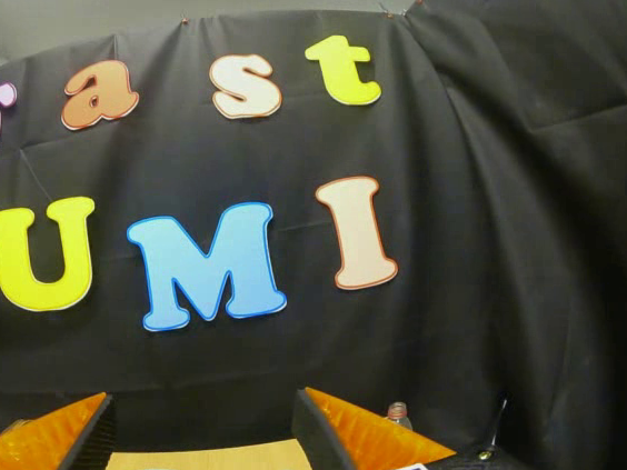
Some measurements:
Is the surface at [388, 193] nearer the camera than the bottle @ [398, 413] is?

no

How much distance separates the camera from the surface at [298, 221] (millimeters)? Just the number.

872

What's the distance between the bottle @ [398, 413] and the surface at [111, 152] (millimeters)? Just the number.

898

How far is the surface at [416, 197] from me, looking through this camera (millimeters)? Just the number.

954

